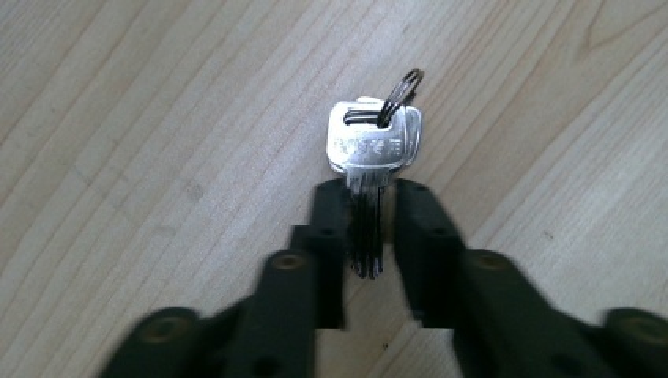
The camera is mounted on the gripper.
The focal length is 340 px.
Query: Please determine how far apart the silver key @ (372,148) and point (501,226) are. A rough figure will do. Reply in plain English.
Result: 55mm
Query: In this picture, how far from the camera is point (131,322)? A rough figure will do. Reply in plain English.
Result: It's roughly 115mm from the lens.
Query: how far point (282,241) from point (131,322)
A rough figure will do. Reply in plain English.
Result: Estimated: 59mm.
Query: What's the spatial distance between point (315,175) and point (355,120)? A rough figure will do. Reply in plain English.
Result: Approximately 27mm.
